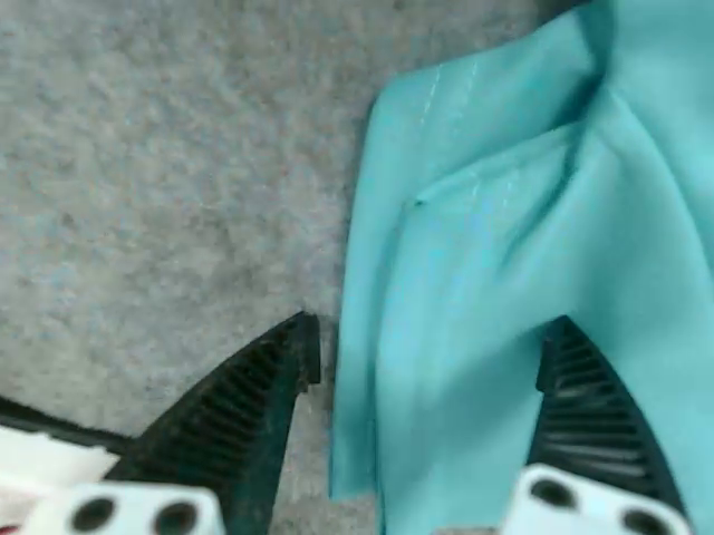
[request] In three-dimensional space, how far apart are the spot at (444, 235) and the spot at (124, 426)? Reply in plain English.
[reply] Around 10.2 centimetres, point to point.
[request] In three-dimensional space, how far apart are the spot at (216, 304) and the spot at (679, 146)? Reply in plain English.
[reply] Around 10.5 centimetres, point to point.
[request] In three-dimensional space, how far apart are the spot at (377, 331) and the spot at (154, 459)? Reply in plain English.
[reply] Around 5.8 centimetres, point to point.
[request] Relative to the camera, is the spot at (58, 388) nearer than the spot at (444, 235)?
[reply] no
